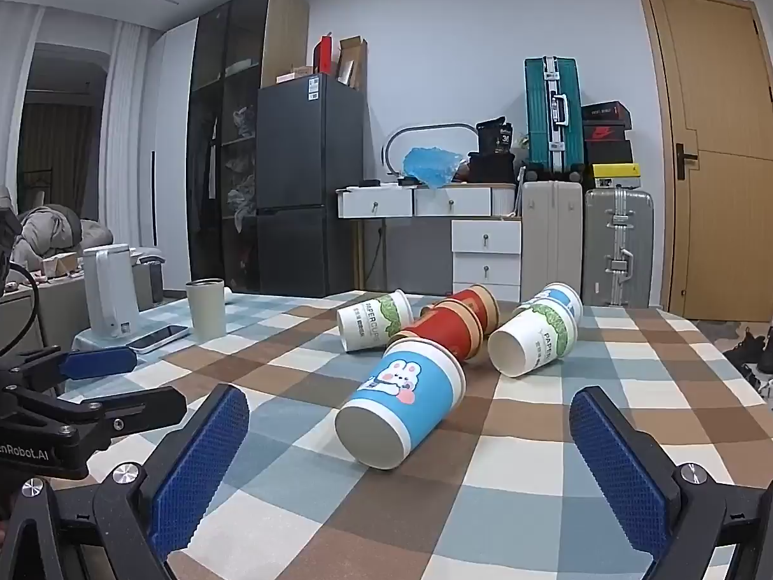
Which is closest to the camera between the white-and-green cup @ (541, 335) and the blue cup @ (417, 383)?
the blue cup

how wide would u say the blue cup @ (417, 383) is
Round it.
6 cm

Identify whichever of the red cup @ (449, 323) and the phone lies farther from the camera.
the phone

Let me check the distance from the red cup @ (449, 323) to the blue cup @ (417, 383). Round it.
15 cm

